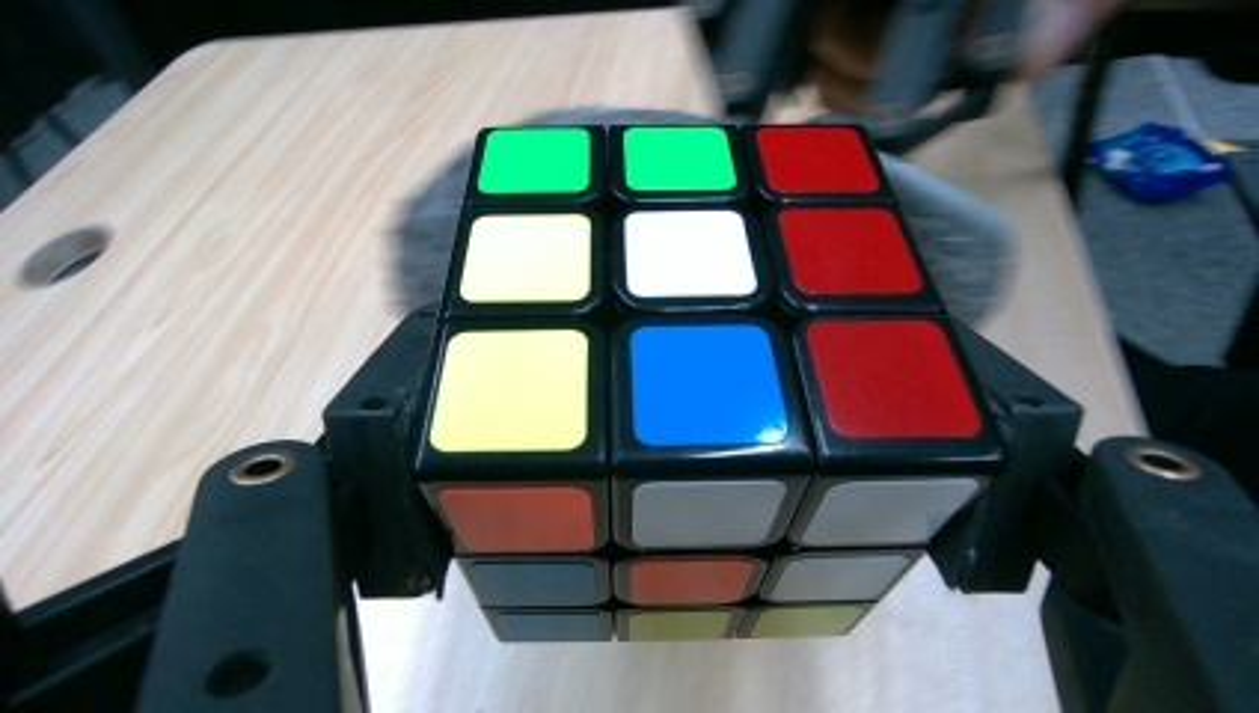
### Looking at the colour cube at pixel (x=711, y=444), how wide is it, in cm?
6.2 cm

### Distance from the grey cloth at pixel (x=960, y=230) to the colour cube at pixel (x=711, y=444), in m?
0.074 m

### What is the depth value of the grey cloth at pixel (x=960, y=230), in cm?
11.4 cm

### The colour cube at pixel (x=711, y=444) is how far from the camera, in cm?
6.9 cm

